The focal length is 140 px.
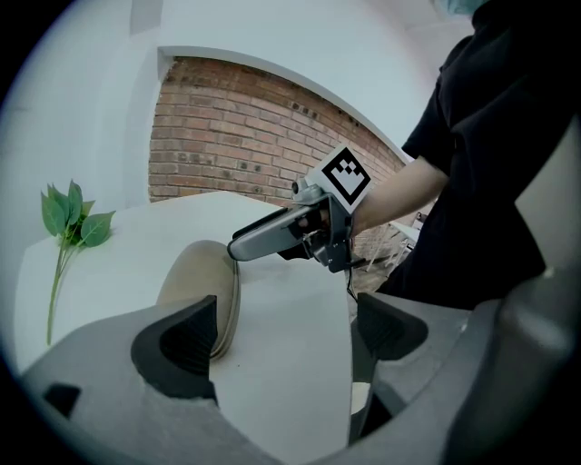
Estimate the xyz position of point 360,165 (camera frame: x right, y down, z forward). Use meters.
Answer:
(0.087, -0.079, 0.148)

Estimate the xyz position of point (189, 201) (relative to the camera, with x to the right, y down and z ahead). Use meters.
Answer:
(-0.371, -0.108, 0.433)

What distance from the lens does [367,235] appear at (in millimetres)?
1570

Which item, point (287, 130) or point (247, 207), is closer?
point (247, 207)

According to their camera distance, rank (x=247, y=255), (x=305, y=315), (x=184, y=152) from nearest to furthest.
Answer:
(x=247, y=255), (x=305, y=315), (x=184, y=152)

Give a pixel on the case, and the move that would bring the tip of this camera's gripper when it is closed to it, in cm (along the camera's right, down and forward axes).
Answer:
[195,281], offset (-10.9, 0.2, 1.4)

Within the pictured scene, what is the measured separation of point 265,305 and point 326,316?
87 millimetres

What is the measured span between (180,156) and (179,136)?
101 millimetres

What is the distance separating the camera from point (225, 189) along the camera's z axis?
0.696m

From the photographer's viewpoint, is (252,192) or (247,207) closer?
(247,207)

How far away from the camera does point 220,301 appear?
0.396ft

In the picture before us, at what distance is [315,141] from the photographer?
0.781 metres

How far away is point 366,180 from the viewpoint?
15.0cm

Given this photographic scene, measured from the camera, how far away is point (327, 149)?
838 mm

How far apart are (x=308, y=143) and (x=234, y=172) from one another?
0.480 meters

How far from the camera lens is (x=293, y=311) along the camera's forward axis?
16.8 centimetres

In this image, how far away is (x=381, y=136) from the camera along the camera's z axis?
0.862m

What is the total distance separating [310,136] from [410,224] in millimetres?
2504
